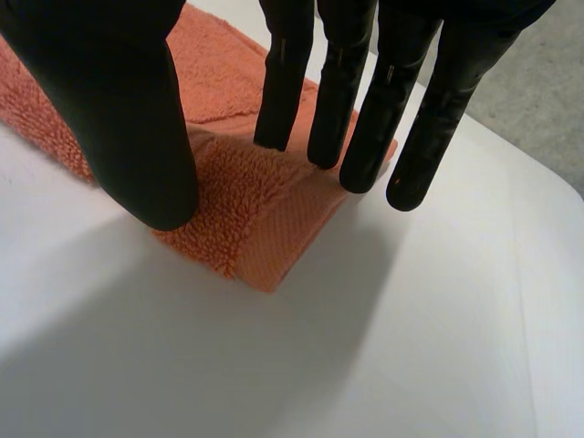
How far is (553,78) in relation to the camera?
0.493 meters

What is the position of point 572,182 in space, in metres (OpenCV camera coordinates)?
(0.424, -0.051, 0.532)

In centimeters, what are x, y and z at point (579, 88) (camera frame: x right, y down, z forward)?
(39.6, -17.4, 48.4)

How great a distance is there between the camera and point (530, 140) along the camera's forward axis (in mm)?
535

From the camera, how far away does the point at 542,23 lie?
47.5 centimetres

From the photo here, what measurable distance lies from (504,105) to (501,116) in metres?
0.016

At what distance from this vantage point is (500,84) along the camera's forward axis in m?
0.524

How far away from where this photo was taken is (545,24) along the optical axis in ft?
1.554

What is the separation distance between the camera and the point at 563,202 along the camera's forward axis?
42.4 cm

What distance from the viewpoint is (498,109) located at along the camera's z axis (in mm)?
537

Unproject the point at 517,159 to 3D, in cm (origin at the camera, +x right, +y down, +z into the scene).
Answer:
(31.2, -7.7, 48.5)

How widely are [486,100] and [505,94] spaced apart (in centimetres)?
2.6

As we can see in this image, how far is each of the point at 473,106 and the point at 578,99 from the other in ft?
0.424

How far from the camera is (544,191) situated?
42.1cm

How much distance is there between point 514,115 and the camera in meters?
0.532
